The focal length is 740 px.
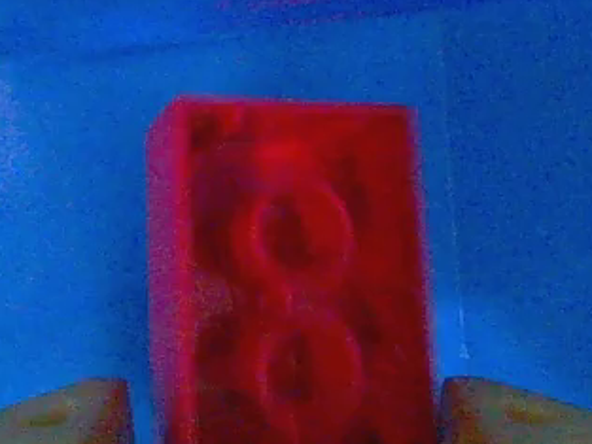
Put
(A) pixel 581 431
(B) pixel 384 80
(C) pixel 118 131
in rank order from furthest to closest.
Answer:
(B) pixel 384 80
(C) pixel 118 131
(A) pixel 581 431

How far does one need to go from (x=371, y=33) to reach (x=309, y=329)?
0.248 ft

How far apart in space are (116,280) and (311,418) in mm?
54

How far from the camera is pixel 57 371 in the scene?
0.124m

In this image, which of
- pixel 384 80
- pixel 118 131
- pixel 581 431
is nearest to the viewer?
pixel 581 431

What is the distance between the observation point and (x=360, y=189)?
88 millimetres

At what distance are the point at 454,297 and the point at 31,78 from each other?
0.097 meters

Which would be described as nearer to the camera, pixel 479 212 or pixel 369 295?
pixel 369 295

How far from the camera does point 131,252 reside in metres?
0.126

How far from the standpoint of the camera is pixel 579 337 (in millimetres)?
134

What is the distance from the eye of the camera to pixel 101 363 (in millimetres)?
127

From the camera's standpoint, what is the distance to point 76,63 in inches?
4.52

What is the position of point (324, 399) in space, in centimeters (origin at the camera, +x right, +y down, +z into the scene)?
(0.3, 1.9, 8.4)

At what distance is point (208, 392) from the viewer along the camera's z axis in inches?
3.18

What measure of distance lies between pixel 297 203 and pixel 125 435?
0.107 ft

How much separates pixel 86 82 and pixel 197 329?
0.054 metres

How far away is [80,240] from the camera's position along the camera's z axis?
4.77 inches

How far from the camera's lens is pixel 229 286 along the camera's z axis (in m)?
0.082

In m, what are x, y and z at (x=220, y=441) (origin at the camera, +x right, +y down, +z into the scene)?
(-0.008, 0.023, 0.081)

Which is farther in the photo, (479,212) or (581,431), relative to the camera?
(479,212)

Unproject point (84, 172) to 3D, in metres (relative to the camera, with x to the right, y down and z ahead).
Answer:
(-0.034, -0.008, 0.119)

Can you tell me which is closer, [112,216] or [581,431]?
[581,431]

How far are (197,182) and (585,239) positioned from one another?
75 mm
